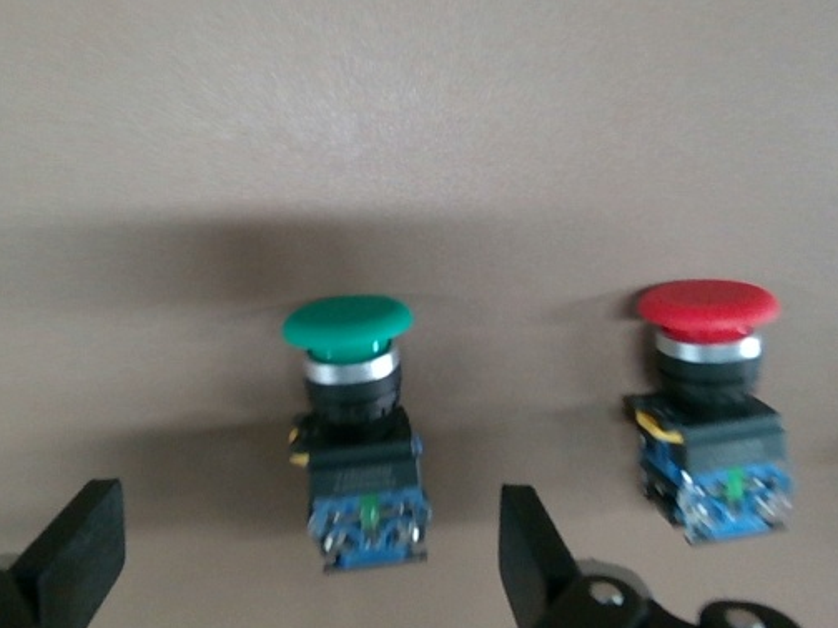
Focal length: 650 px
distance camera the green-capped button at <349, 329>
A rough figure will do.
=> 19 centimeters
